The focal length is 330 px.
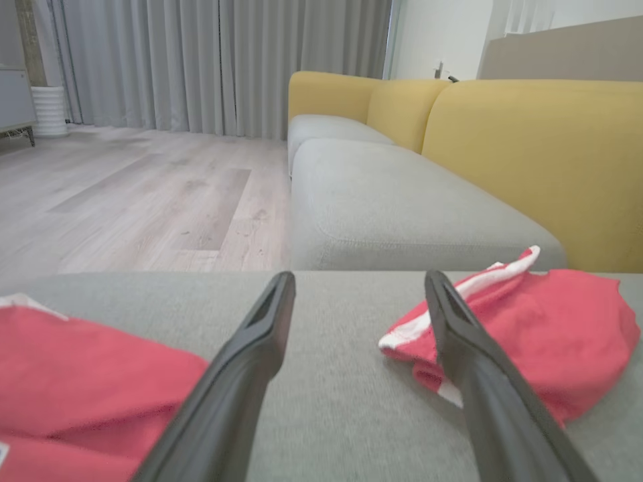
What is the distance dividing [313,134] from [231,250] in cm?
81.3

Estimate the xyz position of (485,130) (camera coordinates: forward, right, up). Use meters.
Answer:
(1.053, 0.549, 0.371)

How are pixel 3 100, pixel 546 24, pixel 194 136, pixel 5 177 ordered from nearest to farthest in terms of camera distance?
pixel 546 24 < pixel 5 177 < pixel 3 100 < pixel 194 136

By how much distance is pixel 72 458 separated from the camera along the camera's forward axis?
121 millimetres

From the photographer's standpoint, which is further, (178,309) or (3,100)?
(3,100)

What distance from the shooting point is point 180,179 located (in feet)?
6.365

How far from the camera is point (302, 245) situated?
0.654 meters

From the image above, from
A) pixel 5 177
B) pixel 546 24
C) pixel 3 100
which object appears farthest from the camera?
pixel 3 100

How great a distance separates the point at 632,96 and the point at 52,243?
166.9 cm

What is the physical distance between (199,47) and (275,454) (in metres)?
3.619

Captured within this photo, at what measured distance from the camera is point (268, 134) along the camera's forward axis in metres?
3.457

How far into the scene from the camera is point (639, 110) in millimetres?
573

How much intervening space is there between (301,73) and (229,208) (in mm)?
1729

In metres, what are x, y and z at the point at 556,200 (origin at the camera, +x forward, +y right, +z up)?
(0.739, 0.573, 0.101)

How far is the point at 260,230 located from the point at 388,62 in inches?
102.17

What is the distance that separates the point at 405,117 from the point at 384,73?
6.072ft

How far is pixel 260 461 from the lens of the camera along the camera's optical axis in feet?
0.583

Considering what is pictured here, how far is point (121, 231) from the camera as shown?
1.284m

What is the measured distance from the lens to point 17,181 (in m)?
1.681

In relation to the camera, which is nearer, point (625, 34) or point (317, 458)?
point (317, 458)

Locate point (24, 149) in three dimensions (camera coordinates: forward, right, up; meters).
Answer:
(2.252, -1.901, 0.586)

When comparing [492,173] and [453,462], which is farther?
[492,173]

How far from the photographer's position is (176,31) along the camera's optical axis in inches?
119.48
